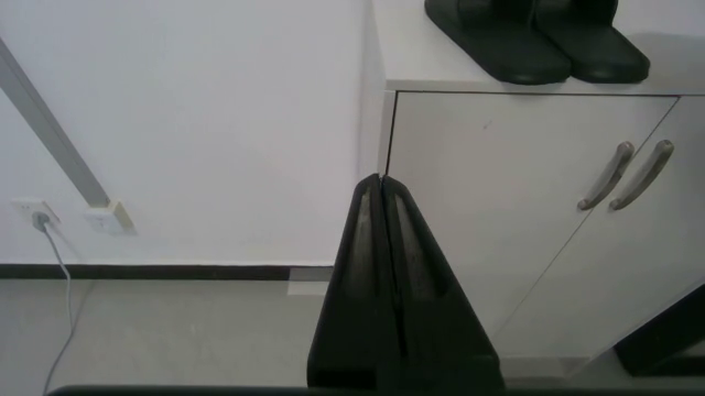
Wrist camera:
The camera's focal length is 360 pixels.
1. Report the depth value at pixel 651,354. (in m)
0.803
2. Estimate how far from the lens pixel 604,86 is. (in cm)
29.2
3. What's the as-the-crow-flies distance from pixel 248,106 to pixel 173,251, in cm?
48.8
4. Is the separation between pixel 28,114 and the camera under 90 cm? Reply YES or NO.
YES
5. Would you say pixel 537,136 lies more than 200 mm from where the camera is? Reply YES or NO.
YES
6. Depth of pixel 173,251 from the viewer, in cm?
90.1
